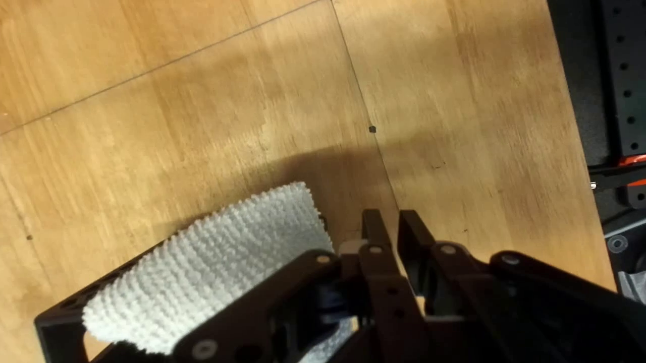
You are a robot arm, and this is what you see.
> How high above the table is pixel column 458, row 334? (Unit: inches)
Around 8.2 in
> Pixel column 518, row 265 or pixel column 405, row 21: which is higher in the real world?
Pixel column 518, row 265
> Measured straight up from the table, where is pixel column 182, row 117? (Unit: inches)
Around 0.0 in
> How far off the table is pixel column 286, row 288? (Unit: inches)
Around 7.7 in
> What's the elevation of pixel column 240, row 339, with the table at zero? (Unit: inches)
Around 8.5 in
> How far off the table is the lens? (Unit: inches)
Around 11.4 in
